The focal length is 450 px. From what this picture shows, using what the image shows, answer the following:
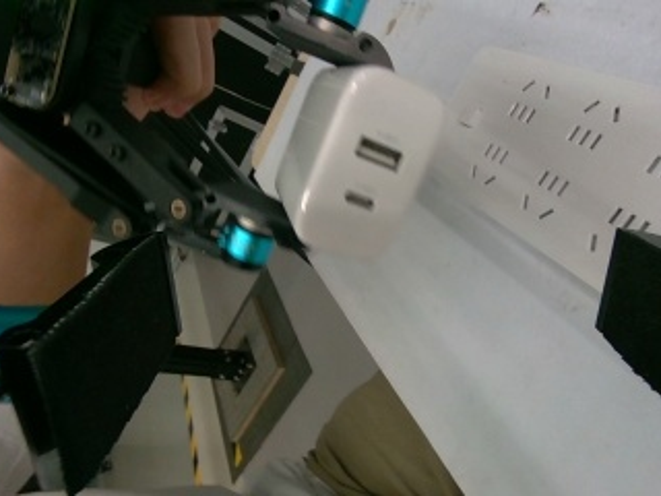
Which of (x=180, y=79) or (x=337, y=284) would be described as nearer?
(x=180, y=79)

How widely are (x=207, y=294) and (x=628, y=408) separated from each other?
2.483 metres

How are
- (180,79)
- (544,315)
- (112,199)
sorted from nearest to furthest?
(112,199) < (180,79) < (544,315)

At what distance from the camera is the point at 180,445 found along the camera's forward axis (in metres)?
2.322

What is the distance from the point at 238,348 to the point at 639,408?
77.88 inches

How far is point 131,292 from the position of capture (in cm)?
8.1

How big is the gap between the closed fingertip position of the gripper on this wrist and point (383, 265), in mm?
232

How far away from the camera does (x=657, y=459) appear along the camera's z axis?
0.177 meters

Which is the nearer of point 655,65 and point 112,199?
point 112,199

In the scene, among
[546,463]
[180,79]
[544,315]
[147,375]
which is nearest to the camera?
[147,375]

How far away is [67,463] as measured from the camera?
0.063 meters

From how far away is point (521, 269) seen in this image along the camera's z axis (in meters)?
0.248

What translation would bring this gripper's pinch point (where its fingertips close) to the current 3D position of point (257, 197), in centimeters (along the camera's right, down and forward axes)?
(-3.5, -2.3, 3.4)

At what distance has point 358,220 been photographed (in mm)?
114

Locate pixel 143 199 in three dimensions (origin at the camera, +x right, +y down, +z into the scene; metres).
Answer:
(-0.060, -0.015, 0.144)

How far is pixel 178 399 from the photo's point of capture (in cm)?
254.5

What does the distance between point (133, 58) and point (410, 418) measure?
1.251ft

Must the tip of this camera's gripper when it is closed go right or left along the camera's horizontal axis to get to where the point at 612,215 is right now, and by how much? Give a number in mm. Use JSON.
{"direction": "right", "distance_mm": 110}

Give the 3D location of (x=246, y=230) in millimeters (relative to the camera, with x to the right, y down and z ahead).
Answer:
(-26, -5, 140)

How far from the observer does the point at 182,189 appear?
0.140 m

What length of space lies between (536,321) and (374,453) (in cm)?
28.6

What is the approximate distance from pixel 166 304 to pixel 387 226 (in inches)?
2.22

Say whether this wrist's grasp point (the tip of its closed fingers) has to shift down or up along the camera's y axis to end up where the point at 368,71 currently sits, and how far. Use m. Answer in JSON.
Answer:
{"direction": "up", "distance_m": 0.047}

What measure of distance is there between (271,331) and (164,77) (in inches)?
67.95

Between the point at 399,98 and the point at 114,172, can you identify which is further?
the point at 114,172

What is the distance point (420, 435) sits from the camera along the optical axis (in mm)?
418

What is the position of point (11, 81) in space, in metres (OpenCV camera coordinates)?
(-0.094, -0.049, 0.134)
